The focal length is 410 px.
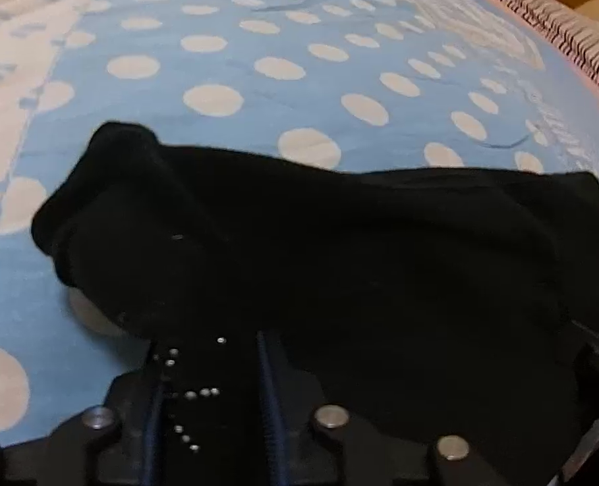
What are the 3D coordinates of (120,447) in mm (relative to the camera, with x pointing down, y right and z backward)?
(39, -32, -64)

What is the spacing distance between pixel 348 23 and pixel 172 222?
310mm

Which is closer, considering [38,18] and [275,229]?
[275,229]

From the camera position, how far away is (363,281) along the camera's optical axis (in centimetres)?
12.8

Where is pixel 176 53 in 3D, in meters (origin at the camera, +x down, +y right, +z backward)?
(-0.118, -0.072, -0.221)

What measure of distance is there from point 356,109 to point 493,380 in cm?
16.2

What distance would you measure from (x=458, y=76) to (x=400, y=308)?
27.7 centimetres

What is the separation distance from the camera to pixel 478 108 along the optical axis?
285 mm

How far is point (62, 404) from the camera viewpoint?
0.315 feet

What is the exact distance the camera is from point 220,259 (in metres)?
0.102

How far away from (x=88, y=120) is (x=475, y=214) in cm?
17.5

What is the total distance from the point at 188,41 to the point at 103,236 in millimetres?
192

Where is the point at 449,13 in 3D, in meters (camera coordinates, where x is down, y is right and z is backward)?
(-0.329, 0.238, -0.499)

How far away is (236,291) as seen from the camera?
103mm

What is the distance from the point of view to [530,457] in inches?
4.64

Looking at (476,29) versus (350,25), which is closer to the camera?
(350,25)

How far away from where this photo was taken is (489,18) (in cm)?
60.4

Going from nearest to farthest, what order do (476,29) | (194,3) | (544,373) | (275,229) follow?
(275,229), (544,373), (194,3), (476,29)

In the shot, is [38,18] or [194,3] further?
[194,3]

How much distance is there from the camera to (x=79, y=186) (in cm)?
10.2

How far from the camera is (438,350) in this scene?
0.422ft

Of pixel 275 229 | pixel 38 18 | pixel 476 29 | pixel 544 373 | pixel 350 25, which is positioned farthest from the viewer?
pixel 476 29
